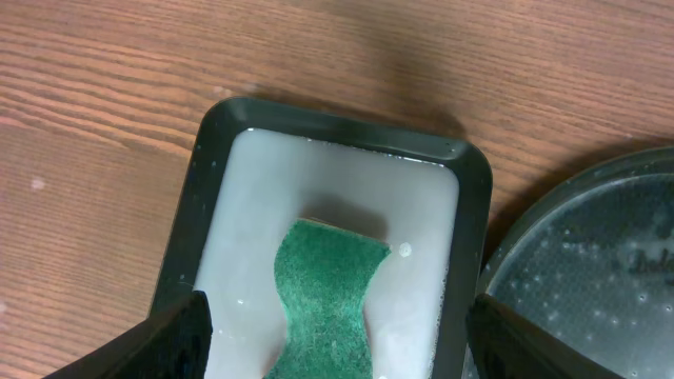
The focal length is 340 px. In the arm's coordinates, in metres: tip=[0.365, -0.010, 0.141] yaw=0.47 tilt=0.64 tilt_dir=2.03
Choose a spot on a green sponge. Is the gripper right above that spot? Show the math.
Green sponge: pixel (329, 295)
Spot straight below the gripper: (336, 279)
Error right in the picture ≈ -0.004 m
Error up in the picture ≈ -0.009 m
Picture right, in the arm's axes = (cos(yaw), sin(yaw)) = (cos(0.47), sin(0.47)) = (0.892, 0.453)
Picture up, in the arm's axes = (-sin(yaw), cos(yaw)) = (-0.453, 0.892)
Move = error right × picture right + error up × picture up = -0.004 × (0.892, 0.453) + (-0.009) × (-0.453, 0.892) = (0.001, -0.010) m
Goal = tip + move = (0.365, -0.010) + (0.001, -0.010) = (0.366, -0.020) m
Length of the move = √(0.001² + (-0.010)²) = 0.010 m
Lined up (within 0.02 m)? 0.010 < 0.02, so yes
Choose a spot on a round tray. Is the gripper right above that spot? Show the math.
Round tray: pixel (600, 264)
Spot straight below the gripper: (336, 279)
Error right in the picture ≈ 0.187 m
Error up in the picture ≈ 0.010 m
Picture right, in the arm's axes = (cos(yaw), sin(yaw)) = (cos(0.47), sin(0.47)) = (0.892, 0.453)
Picture up, in the arm's axes = (-sin(yaw), cos(yaw)) = (-0.453, 0.892)
Move = error right × picture right + error up × picture up = 0.187 × (0.892, 0.453) + 0.010 × (-0.453, 0.892) = (0.162, 0.094) m
Goal = tip + move = (0.365, -0.010) + (0.162, 0.094) = (0.527, 0.084) m
Length of the move = √(0.162² + 0.094²) = 0.187 m
Lined up (within 0.02 m)? 0.187 ≥ 0.02, so no
